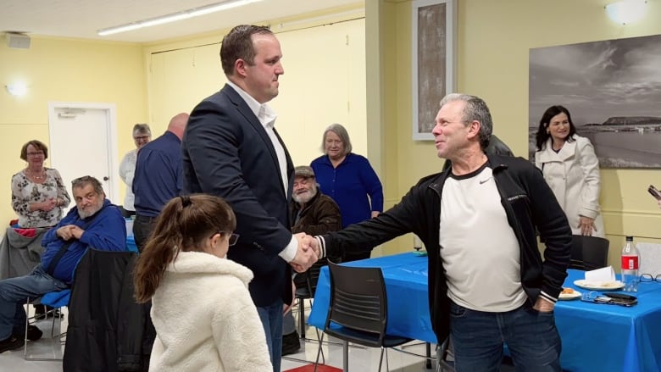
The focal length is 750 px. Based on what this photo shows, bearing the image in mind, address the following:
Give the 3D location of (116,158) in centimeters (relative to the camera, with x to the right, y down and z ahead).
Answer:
(-328, -42, 1146)

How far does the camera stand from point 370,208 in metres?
6.09

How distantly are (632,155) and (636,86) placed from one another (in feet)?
1.54

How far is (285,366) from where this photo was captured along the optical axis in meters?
4.94

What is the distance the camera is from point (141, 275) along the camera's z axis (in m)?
1.94

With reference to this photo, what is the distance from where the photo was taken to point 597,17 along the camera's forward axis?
17.2 ft

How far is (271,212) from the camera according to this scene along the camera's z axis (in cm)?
221

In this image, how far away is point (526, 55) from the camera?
18.7 feet

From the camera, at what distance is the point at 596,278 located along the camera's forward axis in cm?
366

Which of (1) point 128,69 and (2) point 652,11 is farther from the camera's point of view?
(1) point 128,69

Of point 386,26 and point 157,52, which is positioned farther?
point 157,52

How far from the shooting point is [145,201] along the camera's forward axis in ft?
17.4

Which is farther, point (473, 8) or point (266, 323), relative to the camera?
point (473, 8)

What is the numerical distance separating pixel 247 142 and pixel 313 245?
1.80 feet

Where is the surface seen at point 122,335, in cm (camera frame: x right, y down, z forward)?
(-123, 88, 441)

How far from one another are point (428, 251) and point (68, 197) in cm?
509

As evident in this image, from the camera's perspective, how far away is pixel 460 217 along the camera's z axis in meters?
2.55

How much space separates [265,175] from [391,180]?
4.52 meters

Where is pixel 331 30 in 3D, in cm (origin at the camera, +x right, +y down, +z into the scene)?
(1, -181, 872)

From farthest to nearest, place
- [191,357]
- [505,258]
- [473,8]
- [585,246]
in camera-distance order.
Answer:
[473,8] → [585,246] → [505,258] → [191,357]

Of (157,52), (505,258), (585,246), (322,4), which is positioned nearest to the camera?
(505,258)

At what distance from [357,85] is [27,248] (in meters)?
3.95

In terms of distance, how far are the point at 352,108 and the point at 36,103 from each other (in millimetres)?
4840
